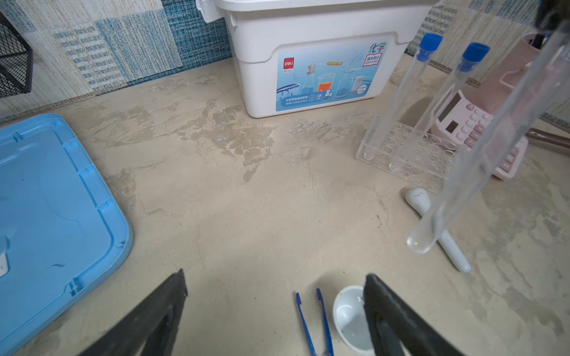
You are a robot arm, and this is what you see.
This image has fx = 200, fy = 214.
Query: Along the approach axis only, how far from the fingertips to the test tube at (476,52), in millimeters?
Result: 139mm.
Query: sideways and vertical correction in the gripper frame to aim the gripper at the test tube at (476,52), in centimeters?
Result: 18.3cm to the right / 9.7cm up.
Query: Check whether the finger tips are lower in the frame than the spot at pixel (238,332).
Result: No.
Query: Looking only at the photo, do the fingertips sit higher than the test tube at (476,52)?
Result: No.
